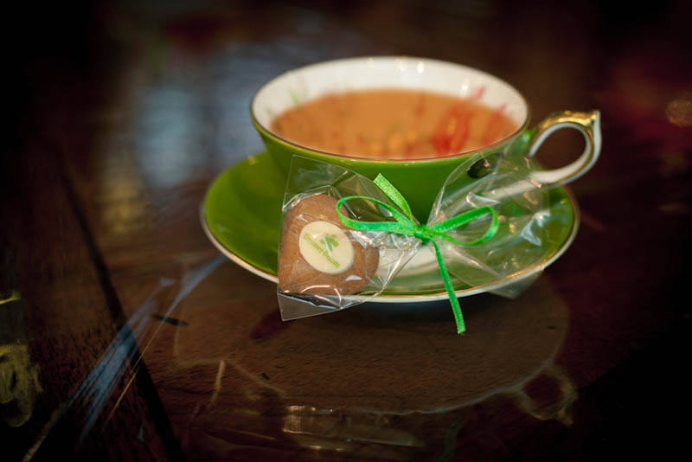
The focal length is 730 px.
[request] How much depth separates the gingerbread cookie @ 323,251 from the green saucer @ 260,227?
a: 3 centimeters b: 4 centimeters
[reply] b
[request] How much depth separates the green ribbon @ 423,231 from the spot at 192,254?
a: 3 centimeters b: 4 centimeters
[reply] b
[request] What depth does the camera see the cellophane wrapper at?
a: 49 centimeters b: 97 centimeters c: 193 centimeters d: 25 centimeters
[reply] d
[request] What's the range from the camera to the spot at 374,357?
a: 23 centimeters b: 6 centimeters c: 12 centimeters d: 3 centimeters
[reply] a
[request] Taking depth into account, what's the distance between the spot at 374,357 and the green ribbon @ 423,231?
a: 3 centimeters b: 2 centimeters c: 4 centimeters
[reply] c
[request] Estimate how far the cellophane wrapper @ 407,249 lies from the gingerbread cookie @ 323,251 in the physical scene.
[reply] 3 centimeters.
